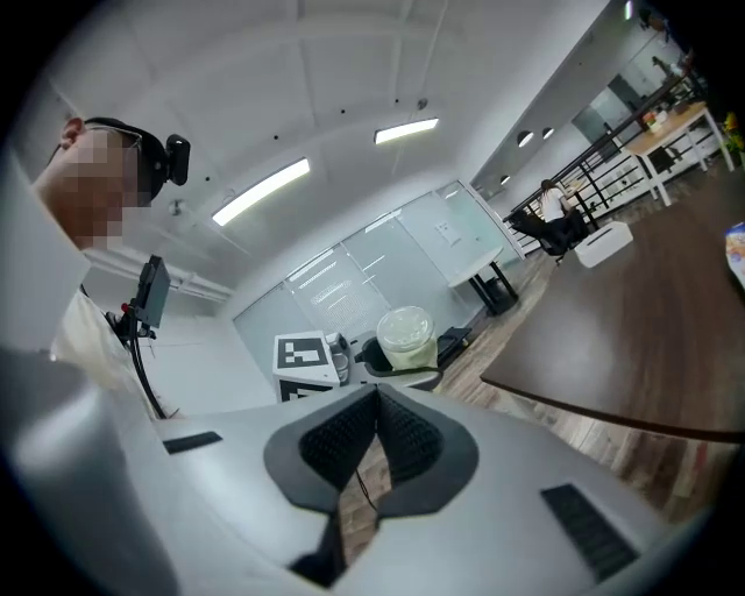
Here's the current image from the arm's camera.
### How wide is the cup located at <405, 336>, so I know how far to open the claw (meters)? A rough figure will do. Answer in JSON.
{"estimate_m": 0.06}

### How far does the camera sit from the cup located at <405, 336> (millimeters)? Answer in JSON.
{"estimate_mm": 183}

